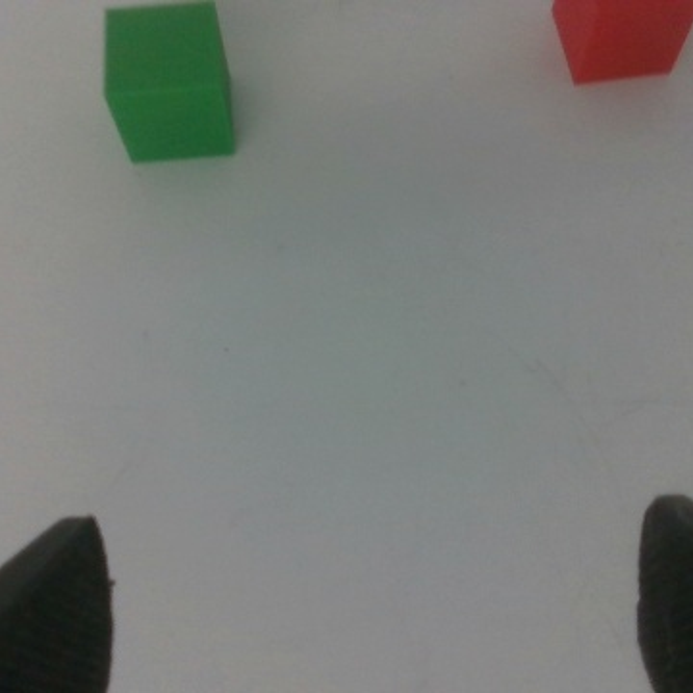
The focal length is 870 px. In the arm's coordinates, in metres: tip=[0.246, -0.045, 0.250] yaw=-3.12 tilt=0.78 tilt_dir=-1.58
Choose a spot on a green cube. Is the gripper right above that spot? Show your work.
Green cube: at (170, 77)
Spot straight below the gripper: (355, 674)
Gap right in the image ≈ -0.077 m
Gap up in the image ≈ 0.248 m
Image right, in the arm's axes = (cos(yaw), sin(yaw)) = (cos(-3.12), sin(-3.12)) = (-1.000, -0.022)
Image up, in the arm's axes = (-sin(yaw), cos(yaw)) = (0.022, -1.000)
Move = gap right × image right + gap up × image up = -0.077 × (-1.000, -0.022) + 0.248 × (0.022, -1.000) = (0.082, -0.246) m
Goal = tip + move = (0.246, -0.045) + (0.082, -0.246) = (0.328, -0.291) m
Distance to move = √(0.082² + (-0.246)²) = 0.259 m
Lined up (within 0.02 m)? 0.259 ≥ 0.02, so no
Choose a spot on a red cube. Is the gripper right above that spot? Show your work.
Red cube: at (624, 35)
Spot straight below the gripper: (355, 674)
Gap right in the image ≈ 0.133 m
Gap up in the image ≈ 0.278 m
Image right, in the arm's axes = (cos(yaw), sin(yaw)) = (cos(-3.12), sin(-3.12)) = (-1.000, -0.022)
Image up, in the arm's axes = (-sin(yaw), cos(yaw)) = (0.022, -1.000)
Move = gap right × image right + gap up × image up = 0.133 × (-1.000, -0.022) + 0.278 × (0.022, -1.000) = (-0.127, -0.281) m
Goal = tip + move = (0.246, -0.045) + (-0.127, -0.281) = (0.119, -0.326) m
Distance to move = √((-0.127)² + (-0.281)²) = 0.308 m
Lined up (within 0.02 m)? 0.308 ≥ 0.02, so no
